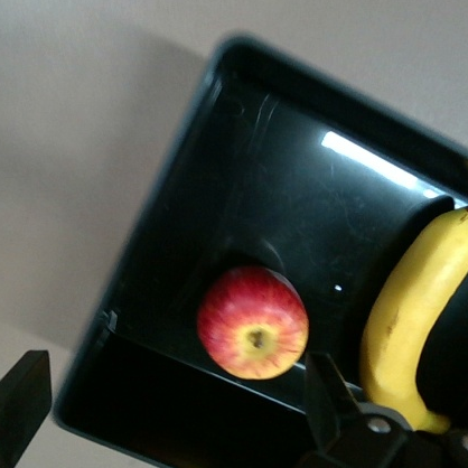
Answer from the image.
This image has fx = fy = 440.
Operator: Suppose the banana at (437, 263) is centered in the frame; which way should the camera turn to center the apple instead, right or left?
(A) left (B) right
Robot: A
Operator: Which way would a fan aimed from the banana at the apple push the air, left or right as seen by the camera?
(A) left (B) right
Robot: A
